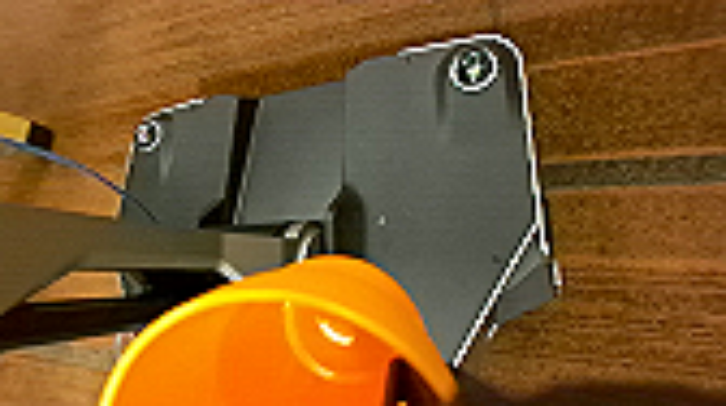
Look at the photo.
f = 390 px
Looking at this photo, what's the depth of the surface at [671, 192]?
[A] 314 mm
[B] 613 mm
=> [B]
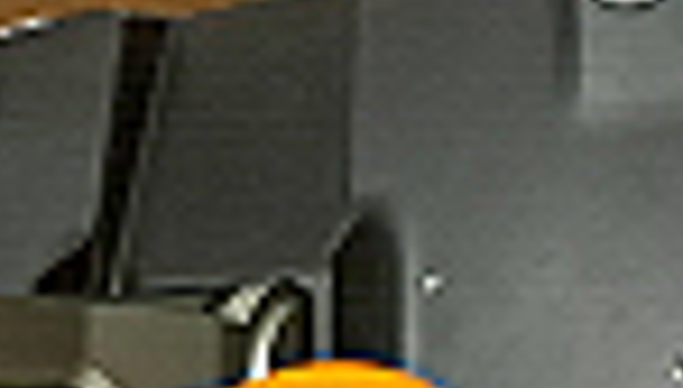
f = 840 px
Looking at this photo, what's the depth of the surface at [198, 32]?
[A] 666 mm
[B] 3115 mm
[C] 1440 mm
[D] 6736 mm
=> [A]
